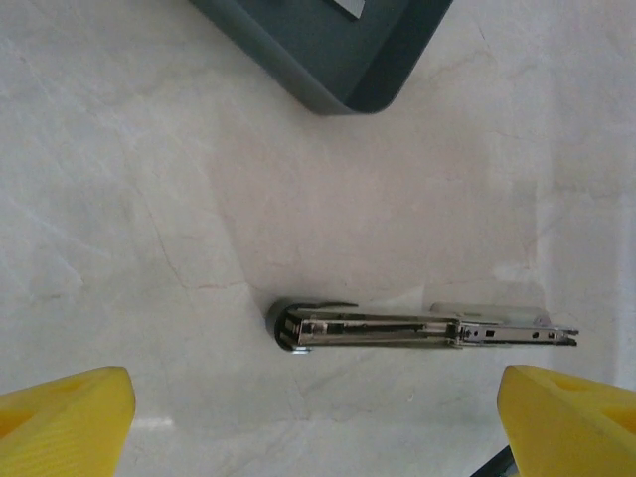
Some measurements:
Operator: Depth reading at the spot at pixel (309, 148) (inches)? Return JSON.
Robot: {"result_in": 9.3}
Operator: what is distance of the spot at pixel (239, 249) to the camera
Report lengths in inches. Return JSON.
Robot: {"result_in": 8.7}
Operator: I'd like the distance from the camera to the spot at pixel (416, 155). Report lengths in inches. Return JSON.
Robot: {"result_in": 10.9}
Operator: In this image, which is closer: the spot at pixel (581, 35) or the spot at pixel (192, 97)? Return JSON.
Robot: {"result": "spot at pixel (192, 97)"}
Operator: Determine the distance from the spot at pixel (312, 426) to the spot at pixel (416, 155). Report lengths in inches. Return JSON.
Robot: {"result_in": 7.8}
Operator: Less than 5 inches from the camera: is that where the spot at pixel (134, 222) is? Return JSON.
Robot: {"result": false}
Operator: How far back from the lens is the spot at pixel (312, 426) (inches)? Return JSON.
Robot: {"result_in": 10.1}
